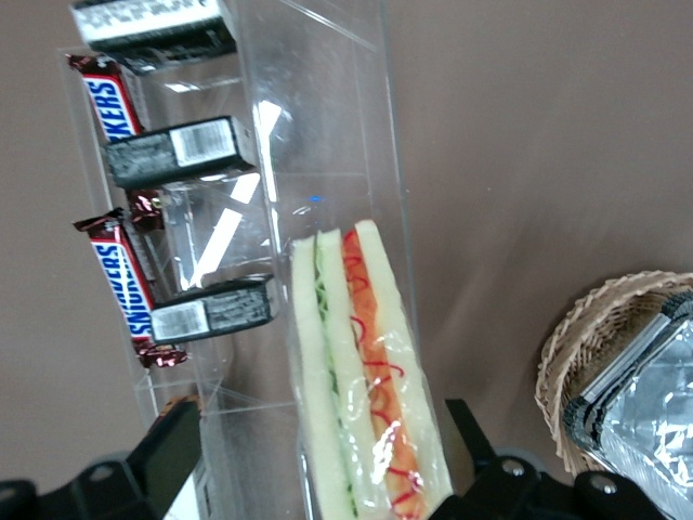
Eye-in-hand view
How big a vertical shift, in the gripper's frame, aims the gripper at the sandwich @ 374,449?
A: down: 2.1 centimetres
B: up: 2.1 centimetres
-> A
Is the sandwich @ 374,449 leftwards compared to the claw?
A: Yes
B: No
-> B
